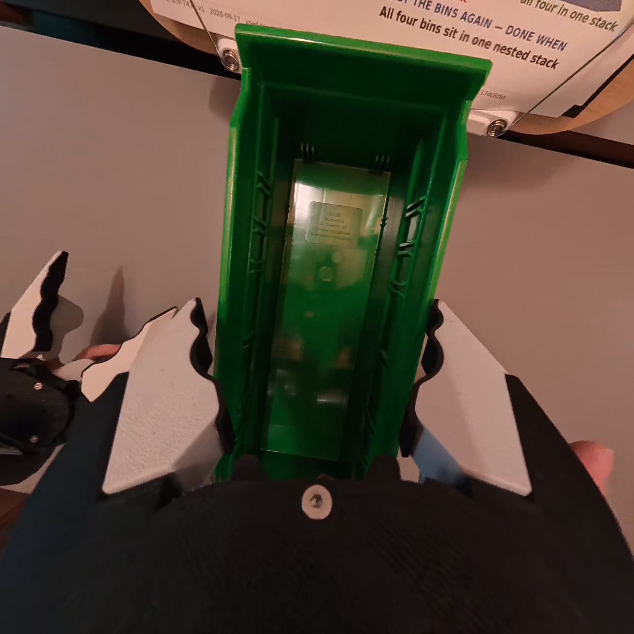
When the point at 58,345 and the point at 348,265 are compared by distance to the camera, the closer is the point at 348,265.
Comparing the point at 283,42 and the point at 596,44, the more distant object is the point at 596,44.
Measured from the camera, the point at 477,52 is 6.2 inches away.
